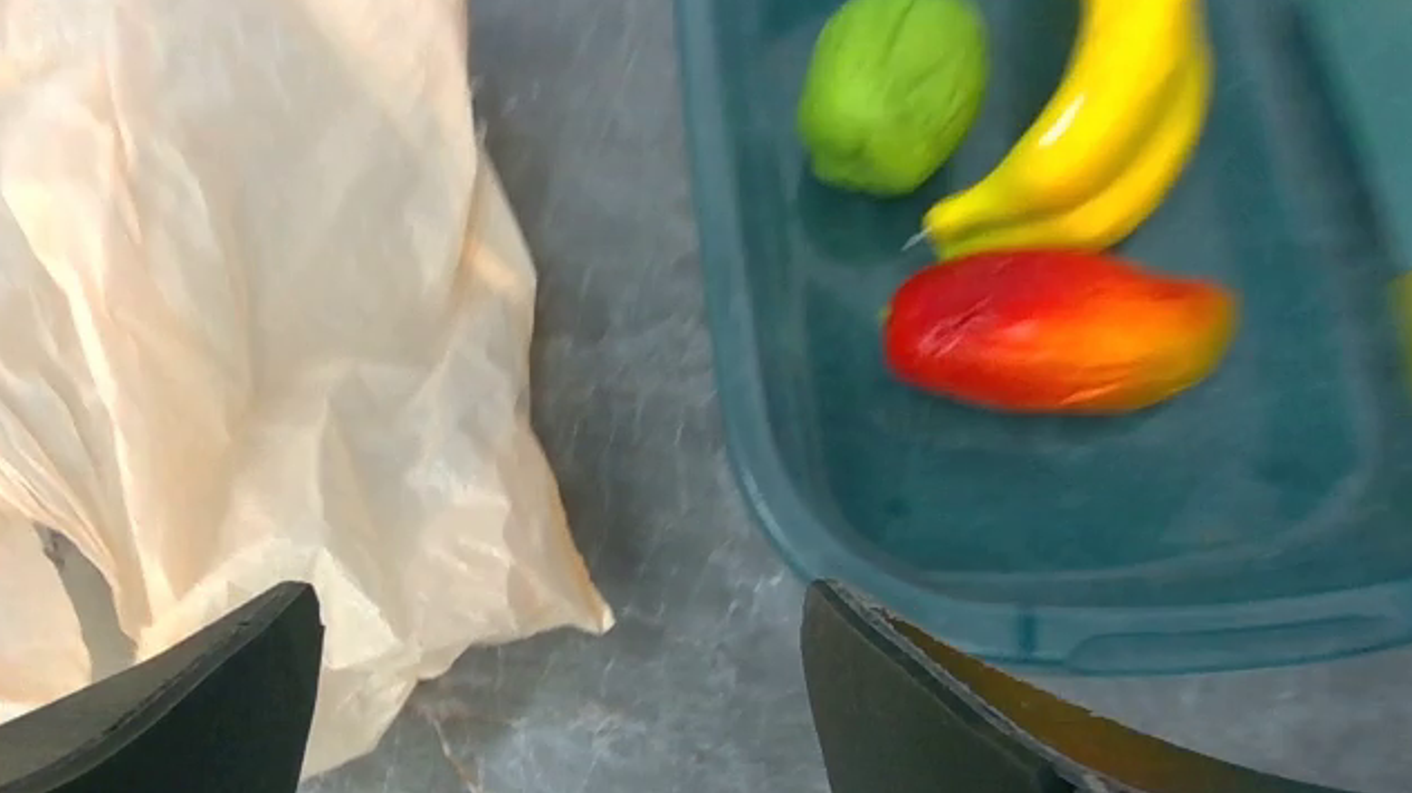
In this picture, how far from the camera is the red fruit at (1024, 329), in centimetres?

It's roughly 31.2 centimetres from the lens.

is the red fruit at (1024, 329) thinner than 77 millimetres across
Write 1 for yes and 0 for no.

1

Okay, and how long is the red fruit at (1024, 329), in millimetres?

I'd put the red fruit at (1024, 329) at 111 millimetres.

